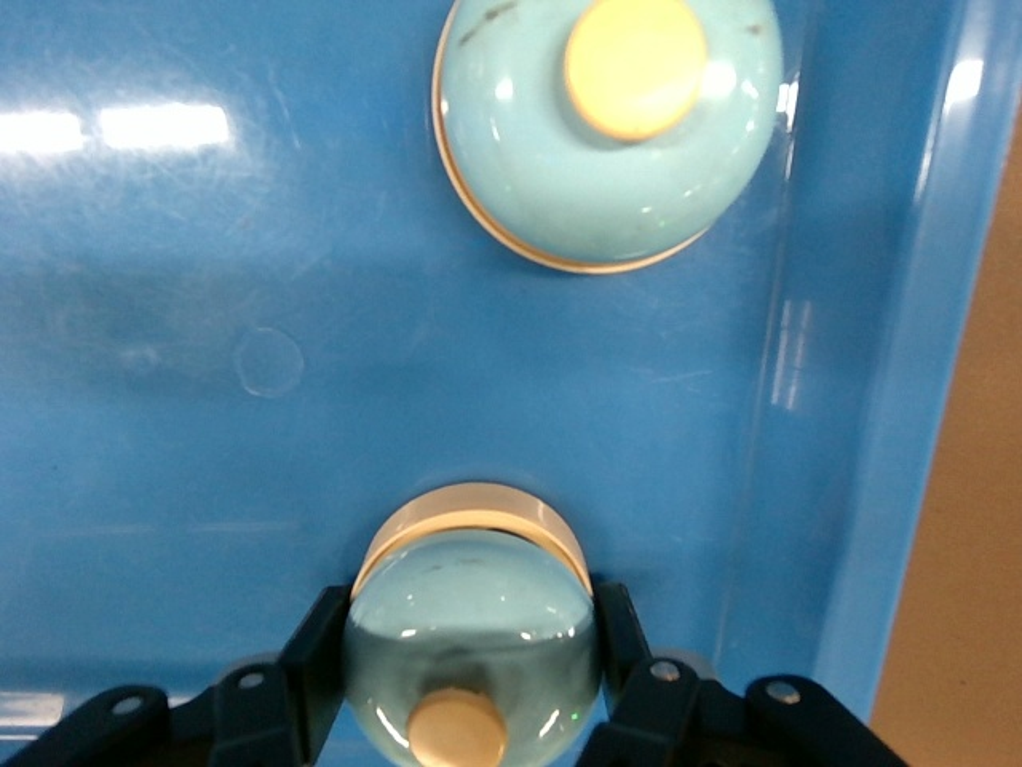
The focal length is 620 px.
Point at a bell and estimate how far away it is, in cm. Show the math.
Location: (476, 631)
Opposite edges: (347, 624), (596, 624)
Size in pixels = 596 - 347 = 249 px
Real size ≈ 5.3 cm
Depth = focal length * real size / size in pixels = 620 * 5.3 / 249 = 13.2 cm
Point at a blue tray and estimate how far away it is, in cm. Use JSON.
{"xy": [895, 414], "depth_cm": 11.5}
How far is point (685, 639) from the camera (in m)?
0.162
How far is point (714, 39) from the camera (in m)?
0.089
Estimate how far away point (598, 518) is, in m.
0.152
